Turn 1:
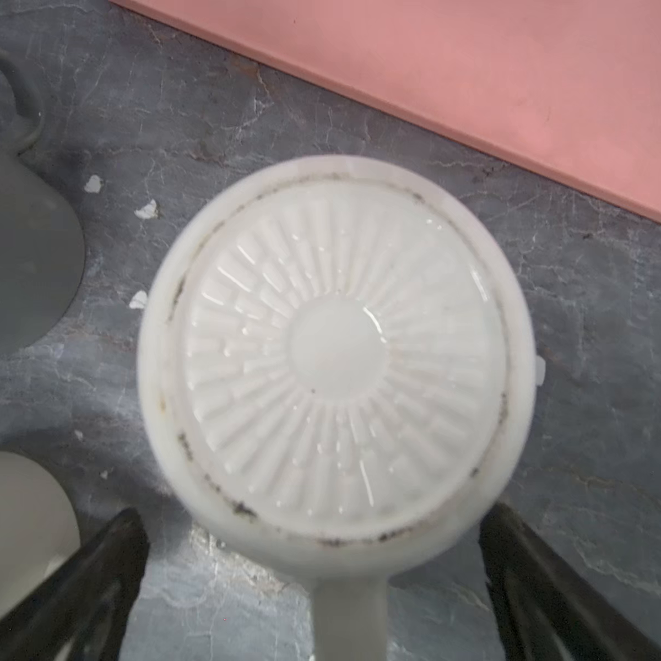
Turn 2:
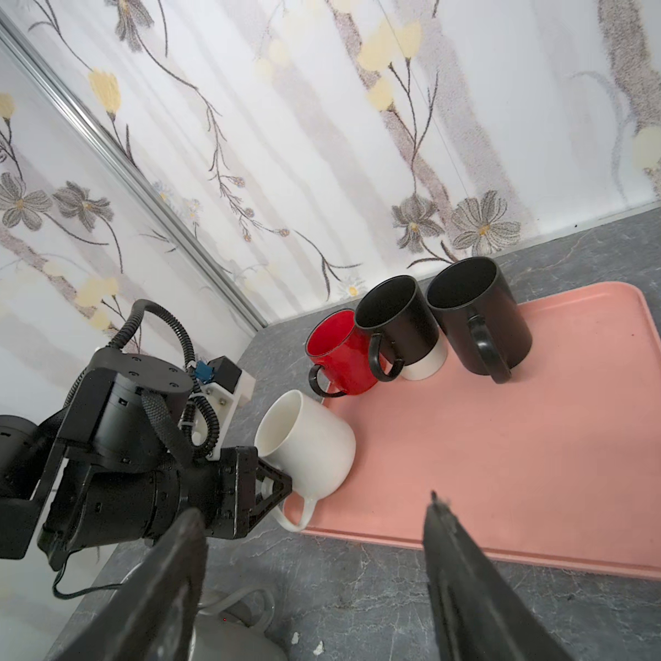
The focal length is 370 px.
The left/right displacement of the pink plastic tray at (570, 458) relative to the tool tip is 0.22 m right.
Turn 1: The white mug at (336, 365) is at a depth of 0.08 m.
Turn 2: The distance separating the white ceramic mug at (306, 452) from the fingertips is 0.31 m.
